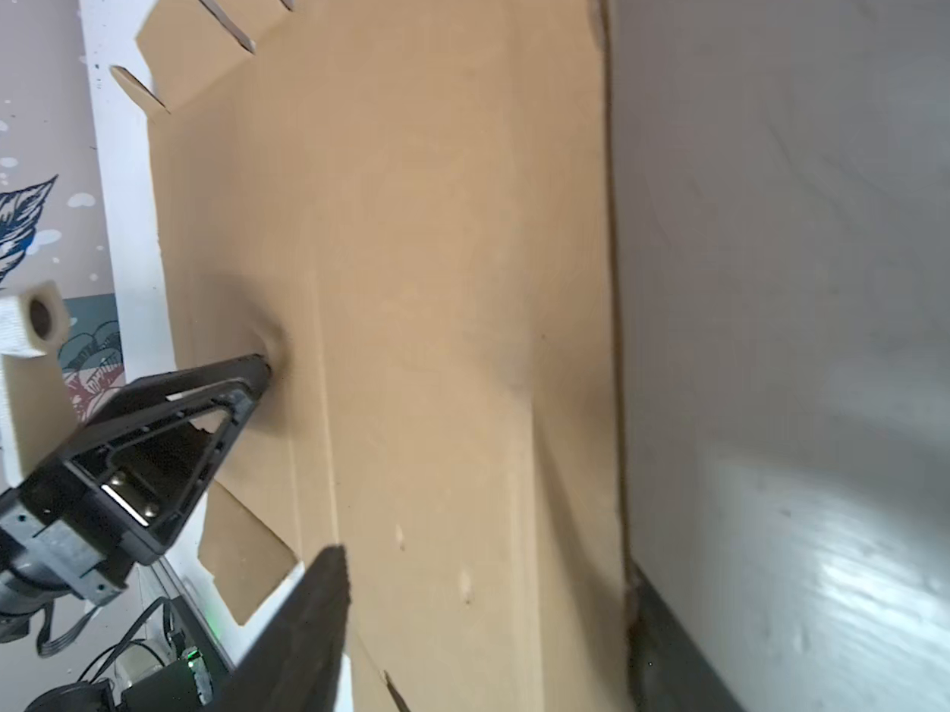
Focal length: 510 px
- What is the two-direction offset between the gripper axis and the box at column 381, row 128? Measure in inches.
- left: 1.2 inches; up: 2.0 inches
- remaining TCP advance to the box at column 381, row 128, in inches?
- 4.9 inches
